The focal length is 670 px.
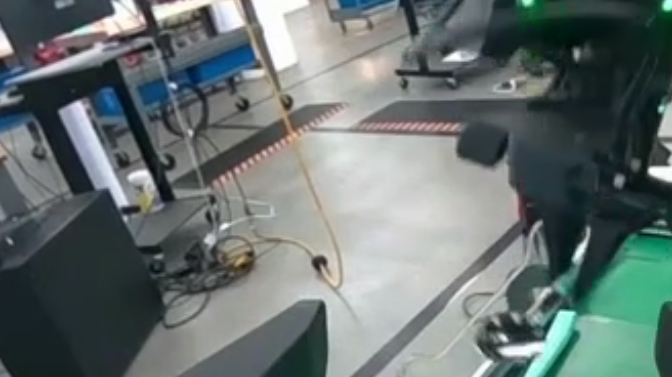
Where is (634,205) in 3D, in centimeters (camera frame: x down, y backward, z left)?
(1.0, -35.5, -16.9)

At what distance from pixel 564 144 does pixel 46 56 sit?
3.657 m

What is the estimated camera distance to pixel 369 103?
191.19 inches

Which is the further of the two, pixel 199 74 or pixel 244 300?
pixel 199 74

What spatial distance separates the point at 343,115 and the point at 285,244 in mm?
1860

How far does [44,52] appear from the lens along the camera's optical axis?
358.1cm

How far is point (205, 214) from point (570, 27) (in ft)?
10.896

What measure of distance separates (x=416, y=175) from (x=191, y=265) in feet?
3.871

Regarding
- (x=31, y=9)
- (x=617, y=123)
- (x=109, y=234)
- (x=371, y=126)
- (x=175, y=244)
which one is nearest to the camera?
(x=617, y=123)

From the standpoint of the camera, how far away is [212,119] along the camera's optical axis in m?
5.185

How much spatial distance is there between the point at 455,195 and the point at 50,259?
5.500ft

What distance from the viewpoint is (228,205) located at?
369.9cm

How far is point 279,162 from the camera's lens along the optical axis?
4.242 m

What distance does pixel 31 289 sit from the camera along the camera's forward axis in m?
2.168

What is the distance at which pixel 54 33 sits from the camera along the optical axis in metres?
3.020

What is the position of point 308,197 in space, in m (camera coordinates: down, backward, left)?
(0.051, -3.574, 0.133)

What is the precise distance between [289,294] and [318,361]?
263.7 cm

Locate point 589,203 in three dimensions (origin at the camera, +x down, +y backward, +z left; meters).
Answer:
(0.008, -0.353, -0.141)

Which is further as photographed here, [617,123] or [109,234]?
[109,234]

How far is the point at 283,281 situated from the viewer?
2811mm

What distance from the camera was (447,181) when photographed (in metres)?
3.235

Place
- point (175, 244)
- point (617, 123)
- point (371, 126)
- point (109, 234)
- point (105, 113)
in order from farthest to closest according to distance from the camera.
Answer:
point (371, 126) > point (105, 113) > point (175, 244) > point (109, 234) > point (617, 123)

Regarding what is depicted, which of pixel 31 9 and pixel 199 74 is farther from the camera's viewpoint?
pixel 199 74
